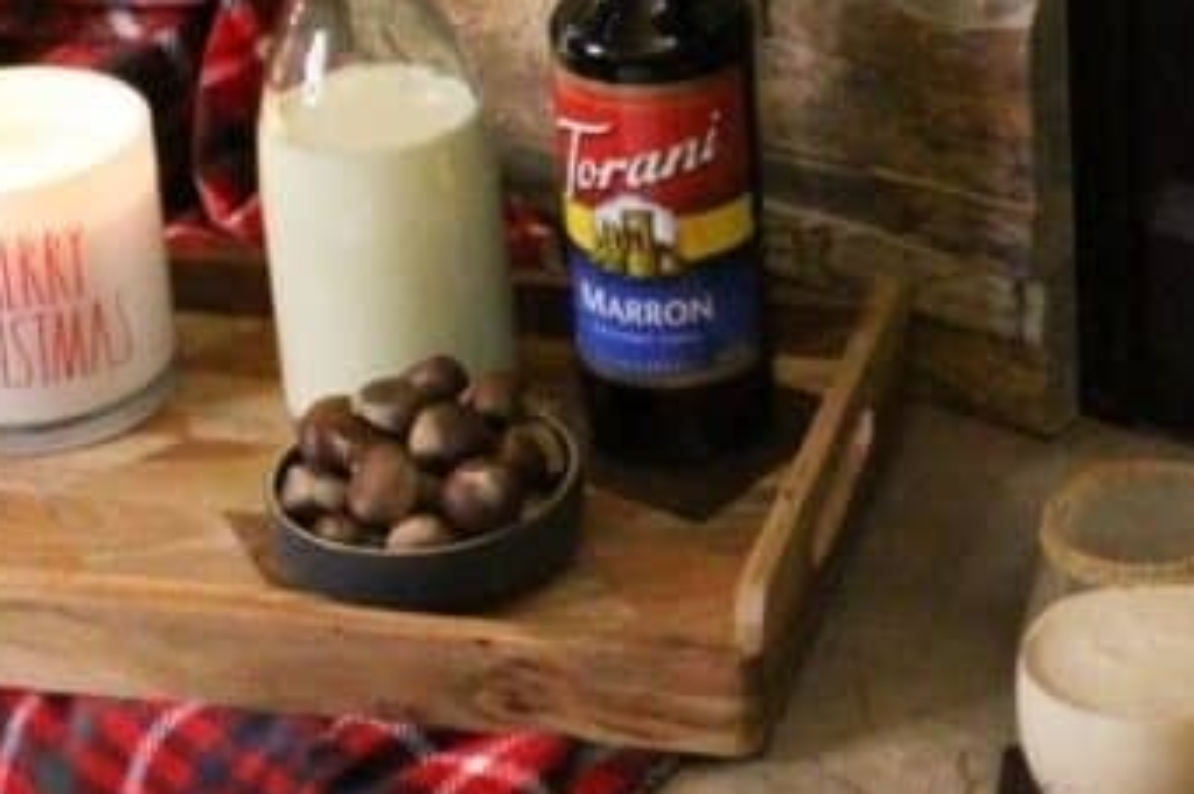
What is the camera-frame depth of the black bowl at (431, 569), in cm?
142.9
